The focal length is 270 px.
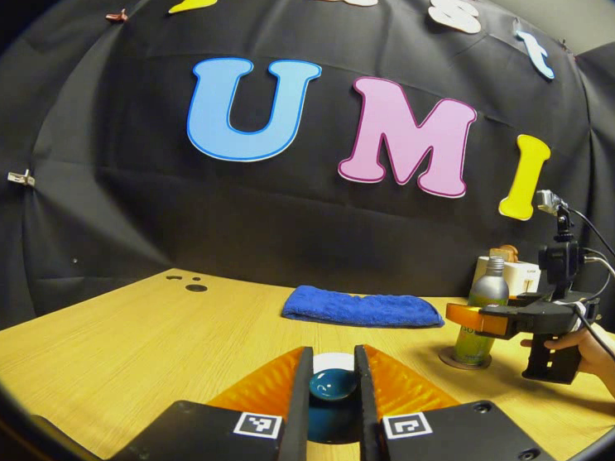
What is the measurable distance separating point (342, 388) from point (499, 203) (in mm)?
756

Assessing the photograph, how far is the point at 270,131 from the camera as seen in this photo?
1.905 ft

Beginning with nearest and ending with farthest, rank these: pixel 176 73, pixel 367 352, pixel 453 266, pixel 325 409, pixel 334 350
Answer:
pixel 325 409 < pixel 367 352 < pixel 334 350 < pixel 176 73 < pixel 453 266

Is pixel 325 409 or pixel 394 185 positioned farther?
pixel 394 185

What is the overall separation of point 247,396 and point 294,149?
0.591 meters

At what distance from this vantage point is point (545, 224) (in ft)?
1.976

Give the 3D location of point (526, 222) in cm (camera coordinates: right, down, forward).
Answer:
(66.6, -2.8, 61.2)

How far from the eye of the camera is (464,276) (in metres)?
0.673

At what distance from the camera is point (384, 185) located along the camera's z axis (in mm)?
622

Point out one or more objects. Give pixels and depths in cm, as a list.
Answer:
- round coaster (449,359): 33.4 cm
- teacup lid (332,384): 10.7 cm

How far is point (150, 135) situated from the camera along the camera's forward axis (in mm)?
561

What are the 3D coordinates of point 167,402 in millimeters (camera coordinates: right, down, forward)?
(-152, 200, 190)

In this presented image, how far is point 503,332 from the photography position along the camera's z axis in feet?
0.683

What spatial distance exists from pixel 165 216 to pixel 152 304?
288mm

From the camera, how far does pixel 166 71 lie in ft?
1.699

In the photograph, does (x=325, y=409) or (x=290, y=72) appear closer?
(x=325, y=409)

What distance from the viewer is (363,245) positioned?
0.660m

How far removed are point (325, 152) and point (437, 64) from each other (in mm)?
458
